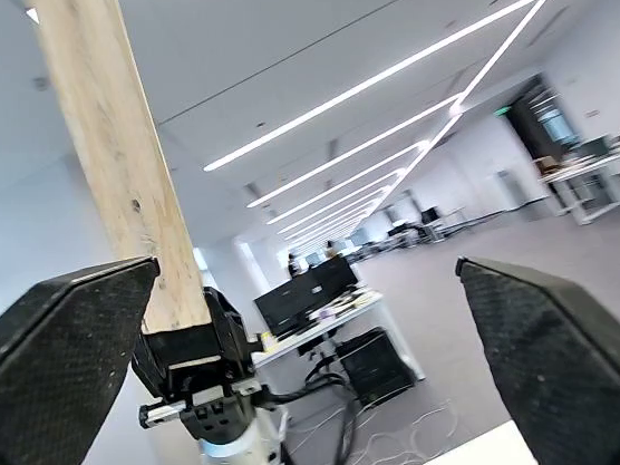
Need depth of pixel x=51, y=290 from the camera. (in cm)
The camera is 6.4cm from pixel x=51, y=290.
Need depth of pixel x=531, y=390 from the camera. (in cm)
The camera is 6.4cm from pixel x=531, y=390.
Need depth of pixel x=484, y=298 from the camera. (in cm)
The camera is 8.3cm from pixel x=484, y=298.
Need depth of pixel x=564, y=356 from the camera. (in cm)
The camera is 5.5cm from pixel x=564, y=356.
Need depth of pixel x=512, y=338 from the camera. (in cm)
The camera is 7.0cm from pixel x=512, y=338.
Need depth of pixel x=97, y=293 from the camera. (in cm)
The camera is 7.2cm from pixel x=97, y=293.
